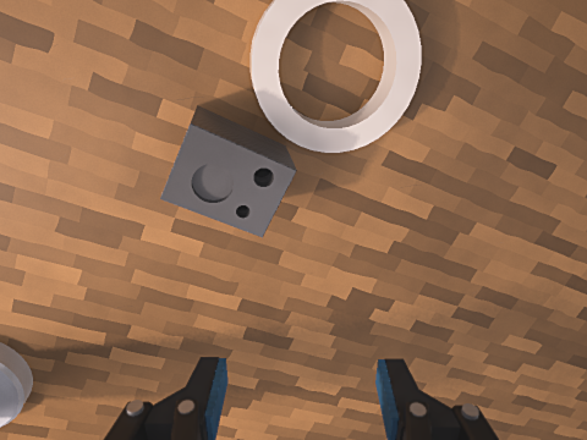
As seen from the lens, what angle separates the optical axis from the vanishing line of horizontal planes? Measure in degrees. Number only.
64
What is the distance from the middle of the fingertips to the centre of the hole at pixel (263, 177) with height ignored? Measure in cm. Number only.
3
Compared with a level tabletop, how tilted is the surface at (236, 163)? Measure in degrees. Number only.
0
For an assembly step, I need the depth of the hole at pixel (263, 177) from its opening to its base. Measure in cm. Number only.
2
